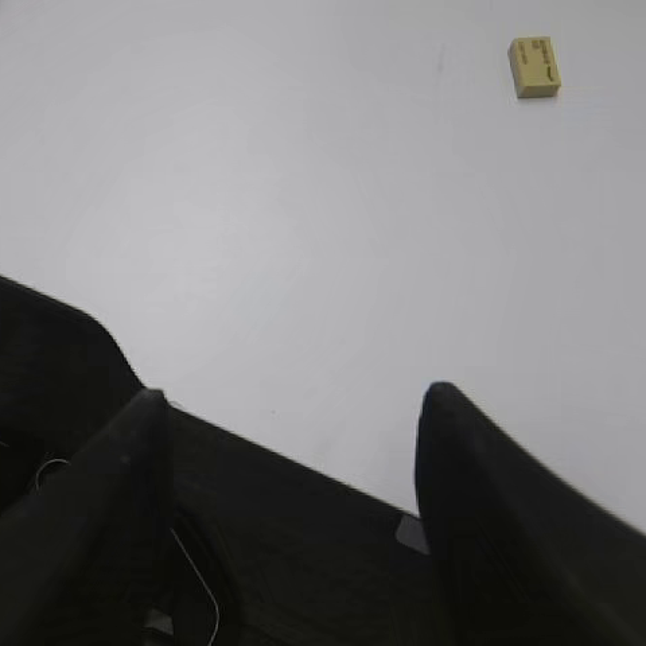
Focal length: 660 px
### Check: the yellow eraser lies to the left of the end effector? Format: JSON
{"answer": false}

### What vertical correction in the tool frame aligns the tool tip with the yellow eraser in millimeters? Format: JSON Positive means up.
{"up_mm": 35}

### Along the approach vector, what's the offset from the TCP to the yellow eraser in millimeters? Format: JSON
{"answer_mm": 275}

